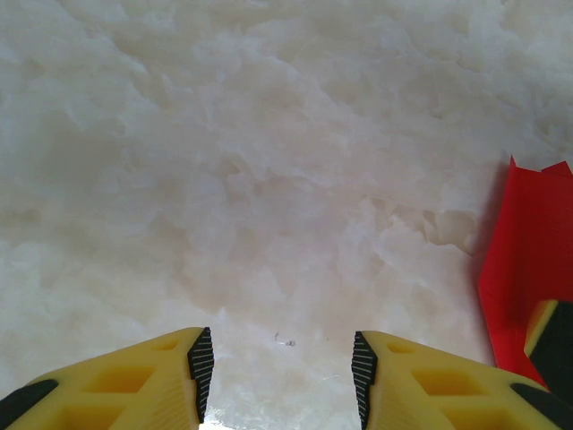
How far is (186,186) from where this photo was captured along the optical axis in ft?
0.672

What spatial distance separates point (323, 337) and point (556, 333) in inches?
4.76

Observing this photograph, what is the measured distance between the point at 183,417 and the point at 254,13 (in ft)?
0.744

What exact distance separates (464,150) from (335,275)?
0.126 m

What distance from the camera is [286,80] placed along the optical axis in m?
0.222

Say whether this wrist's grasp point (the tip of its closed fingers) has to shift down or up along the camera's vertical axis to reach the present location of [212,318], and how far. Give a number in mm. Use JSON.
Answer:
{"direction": "down", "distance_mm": 23}

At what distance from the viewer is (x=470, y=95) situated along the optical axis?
24.6 cm

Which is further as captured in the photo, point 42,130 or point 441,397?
point 42,130

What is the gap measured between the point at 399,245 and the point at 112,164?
18.0 centimetres

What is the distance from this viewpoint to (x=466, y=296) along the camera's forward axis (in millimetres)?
232

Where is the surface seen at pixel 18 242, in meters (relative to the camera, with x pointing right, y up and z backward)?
(-0.140, -0.013, -0.186)

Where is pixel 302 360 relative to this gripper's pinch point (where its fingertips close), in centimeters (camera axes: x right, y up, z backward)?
(1.2, -5.0, -11.5)

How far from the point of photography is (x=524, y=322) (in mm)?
223

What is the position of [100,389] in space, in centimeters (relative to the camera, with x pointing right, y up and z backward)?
(-3.5, -3.3, -6.7)

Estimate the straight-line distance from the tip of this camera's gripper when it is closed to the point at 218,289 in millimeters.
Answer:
116

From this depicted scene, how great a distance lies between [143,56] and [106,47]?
0.021 metres

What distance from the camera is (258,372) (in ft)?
0.667

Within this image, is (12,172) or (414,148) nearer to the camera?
(12,172)

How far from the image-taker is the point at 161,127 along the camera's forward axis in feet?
0.673

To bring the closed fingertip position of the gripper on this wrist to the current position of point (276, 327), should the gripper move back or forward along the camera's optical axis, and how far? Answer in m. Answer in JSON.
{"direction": "forward", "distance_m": 0.114}

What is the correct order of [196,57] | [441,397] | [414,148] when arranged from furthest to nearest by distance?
1. [414,148]
2. [196,57]
3. [441,397]

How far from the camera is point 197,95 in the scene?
211mm

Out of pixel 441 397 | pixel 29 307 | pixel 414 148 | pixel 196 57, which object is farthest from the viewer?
pixel 414 148

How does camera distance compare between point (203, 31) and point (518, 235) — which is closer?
point (203, 31)

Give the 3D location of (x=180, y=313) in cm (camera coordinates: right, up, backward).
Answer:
(-5.6, -5.4, -19.8)

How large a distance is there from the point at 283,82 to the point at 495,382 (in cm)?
19.8

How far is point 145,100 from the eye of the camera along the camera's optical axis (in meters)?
0.205
